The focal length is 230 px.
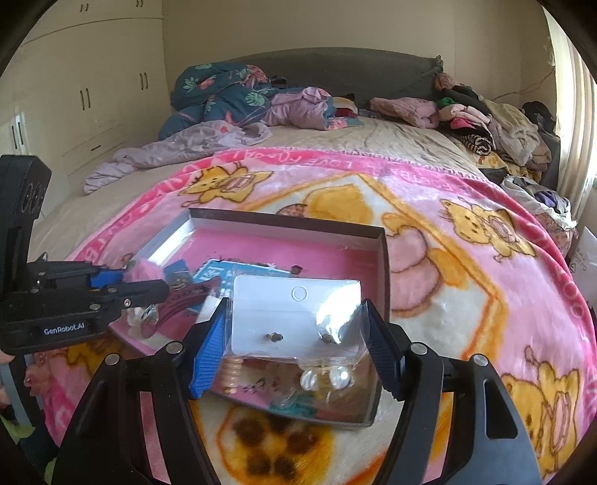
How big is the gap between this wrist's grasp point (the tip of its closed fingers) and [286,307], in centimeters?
2.5

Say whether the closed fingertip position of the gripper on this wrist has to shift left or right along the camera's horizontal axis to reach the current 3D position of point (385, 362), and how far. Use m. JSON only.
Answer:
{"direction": "right", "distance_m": 0.034}

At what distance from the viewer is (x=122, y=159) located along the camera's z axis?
2.606ft

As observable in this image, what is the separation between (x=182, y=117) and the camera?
1.018 meters

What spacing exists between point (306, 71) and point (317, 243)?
6.201 ft

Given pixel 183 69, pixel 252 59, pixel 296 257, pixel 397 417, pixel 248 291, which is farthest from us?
pixel 183 69

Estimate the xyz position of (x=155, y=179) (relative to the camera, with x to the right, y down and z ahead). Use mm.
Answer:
(-484, -228, 664)

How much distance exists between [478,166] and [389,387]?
1.525 meters

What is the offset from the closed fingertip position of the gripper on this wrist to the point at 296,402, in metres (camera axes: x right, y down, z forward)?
(0.000, 0.090, 0.024)

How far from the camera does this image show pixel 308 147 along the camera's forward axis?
2.529ft

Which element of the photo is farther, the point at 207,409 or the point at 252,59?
the point at 252,59

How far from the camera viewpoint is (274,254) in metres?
0.299

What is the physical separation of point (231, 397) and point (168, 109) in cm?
313.3

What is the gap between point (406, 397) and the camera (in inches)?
2.37

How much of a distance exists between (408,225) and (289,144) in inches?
25.17

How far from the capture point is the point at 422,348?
71mm

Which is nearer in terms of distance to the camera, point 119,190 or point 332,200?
point 332,200

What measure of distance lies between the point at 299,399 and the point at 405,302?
0.151m

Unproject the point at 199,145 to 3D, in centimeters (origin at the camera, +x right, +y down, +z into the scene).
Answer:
(-37.5, -38.7, 77.5)

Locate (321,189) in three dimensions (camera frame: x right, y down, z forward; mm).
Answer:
(49, -111, 442)

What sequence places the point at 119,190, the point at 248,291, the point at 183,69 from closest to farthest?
the point at 248,291, the point at 119,190, the point at 183,69

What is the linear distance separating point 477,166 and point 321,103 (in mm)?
1003

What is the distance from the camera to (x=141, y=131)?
190.6 cm

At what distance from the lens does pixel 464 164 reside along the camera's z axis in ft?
2.124

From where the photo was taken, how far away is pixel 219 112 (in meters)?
1.014

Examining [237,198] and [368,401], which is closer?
[368,401]

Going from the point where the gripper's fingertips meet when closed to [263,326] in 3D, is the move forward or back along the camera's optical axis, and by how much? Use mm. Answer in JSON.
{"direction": "back", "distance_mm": 26}
